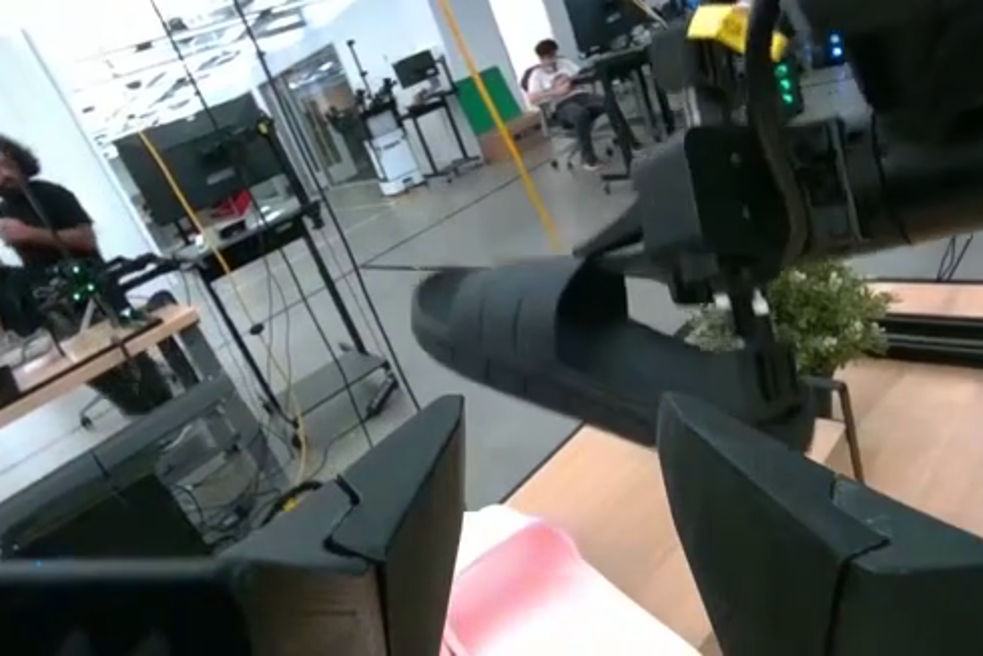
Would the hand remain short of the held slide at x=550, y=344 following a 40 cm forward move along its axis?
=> no
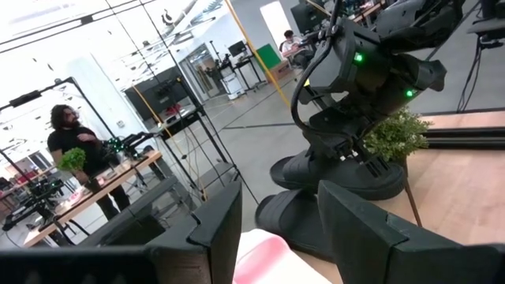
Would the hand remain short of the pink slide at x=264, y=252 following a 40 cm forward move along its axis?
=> no
